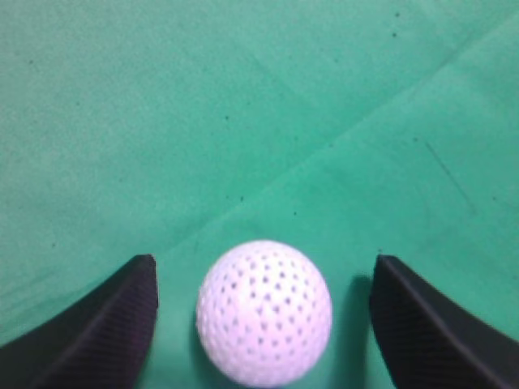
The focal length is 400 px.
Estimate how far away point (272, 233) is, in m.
0.141
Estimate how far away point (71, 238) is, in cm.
14.4
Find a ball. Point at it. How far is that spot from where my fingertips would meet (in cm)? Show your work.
Where the fingertips would meet: pixel (266, 285), depth ≈ 12.0 cm
Ball: pixel (263, 305), depth ≈ 10.5 cm
Forward = object depth − fingertip depth = 10.5 − 12.0 = -1.5 cm
Right of the fingertips ≈ -0.1 cm
Down from the fingertips ≈ 0.1 cm
Straight-line distance = √(forward² + right² + down²) = √((-1.5)² + (-0.1)² + 0.1²) = 1.5 cm
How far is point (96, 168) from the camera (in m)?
0.142
